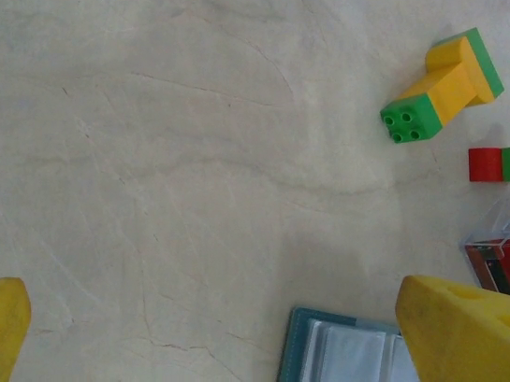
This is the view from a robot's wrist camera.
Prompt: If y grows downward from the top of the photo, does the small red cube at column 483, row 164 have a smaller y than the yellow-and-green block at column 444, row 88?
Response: no

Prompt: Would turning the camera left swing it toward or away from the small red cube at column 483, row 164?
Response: away from

